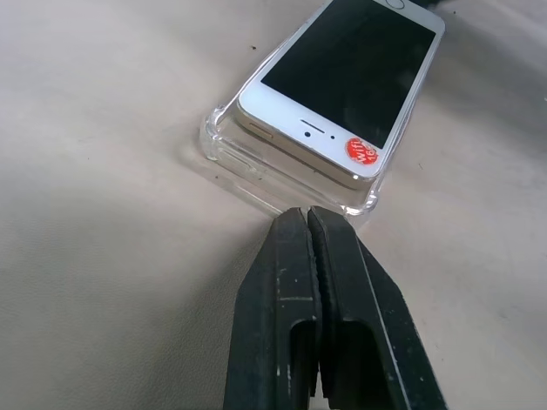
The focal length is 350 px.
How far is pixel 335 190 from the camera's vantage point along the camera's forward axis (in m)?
0.12

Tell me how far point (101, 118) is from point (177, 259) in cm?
4.9

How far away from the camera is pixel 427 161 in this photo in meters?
0.14

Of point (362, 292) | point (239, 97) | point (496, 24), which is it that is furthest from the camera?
point (496, 24)

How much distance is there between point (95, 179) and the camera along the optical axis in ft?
0.35

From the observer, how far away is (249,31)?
0.14 metres

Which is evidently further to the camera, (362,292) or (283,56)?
(283,56)

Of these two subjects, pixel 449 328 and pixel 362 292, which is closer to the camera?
pixel 362 292

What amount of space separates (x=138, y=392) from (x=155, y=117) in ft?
0.26

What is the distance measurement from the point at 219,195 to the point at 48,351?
2.52 inches

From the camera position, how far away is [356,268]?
0.07 m

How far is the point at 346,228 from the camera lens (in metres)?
0.10

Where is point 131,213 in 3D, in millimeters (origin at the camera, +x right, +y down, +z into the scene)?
(-43, 3, 103)

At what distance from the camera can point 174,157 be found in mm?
115

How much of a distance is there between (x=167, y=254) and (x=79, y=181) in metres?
0.04

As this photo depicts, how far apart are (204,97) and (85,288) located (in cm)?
7.2

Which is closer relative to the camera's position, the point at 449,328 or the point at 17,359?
the point at 17,359

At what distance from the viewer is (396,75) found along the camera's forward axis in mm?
137

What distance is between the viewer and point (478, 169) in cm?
14.1

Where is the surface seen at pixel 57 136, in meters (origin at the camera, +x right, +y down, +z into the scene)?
(-0.072, -0.023, 0.113)

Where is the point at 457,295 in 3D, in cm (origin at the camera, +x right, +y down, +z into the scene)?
(5.9, 2.9, 10.8)

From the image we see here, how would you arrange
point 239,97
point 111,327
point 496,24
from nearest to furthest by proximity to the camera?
point 111,327 < point 239,97 < point 496,24
